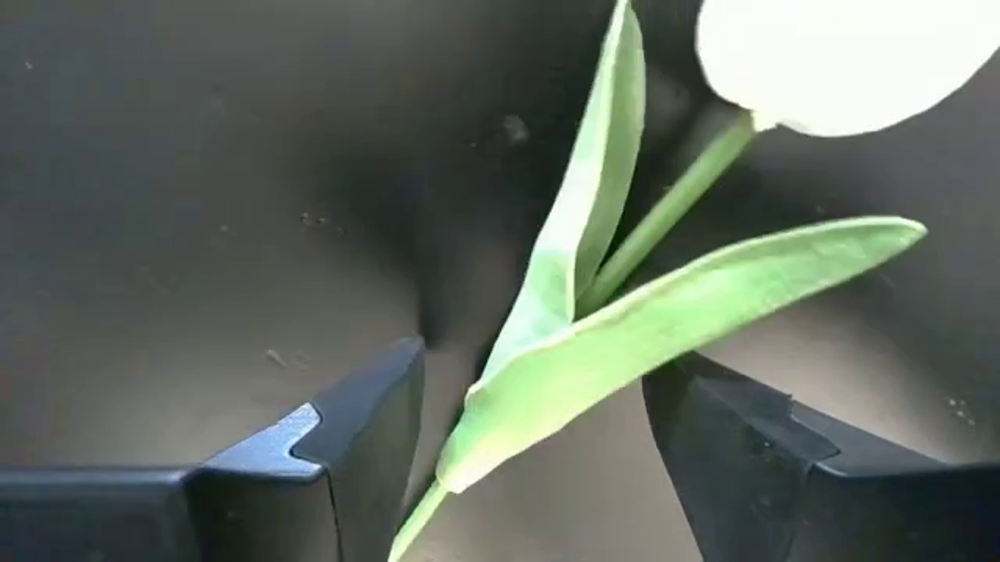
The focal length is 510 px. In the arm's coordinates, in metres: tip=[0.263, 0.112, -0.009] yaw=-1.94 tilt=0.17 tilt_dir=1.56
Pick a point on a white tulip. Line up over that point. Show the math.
White tulip: pixel (827, 56)
Where the gripper would land: (544, 361)
Offset right in the picture ≈ 0.036 m
Offset up in the picture ≈ 0.060 m
Picture right, in the arm's axes = (cos(yaw), sin(yaw)) = (cos(-1.94), sin(-1.94)) = (-0.361, -0.933)
Picture up, in the arm's axes = (-sin(yaw), cos(yaw)) = (0.933, -0.361)
Move = offset right × picture right + offset up × picture up = 0.036 × (-0.361, -0.933) + 0.060 × (0.933, -0.361) = (0.043, -0.055) m
Goal = tip + move = (0.263, 0.112) + (0.043, -0.055) = (0.306, 0.057) m
Length of the move = √(0.043² + (-0.055)²) = 0.070 m
Lined up already (within 0.02 m)? 0.070 ≥ 0.02, so no
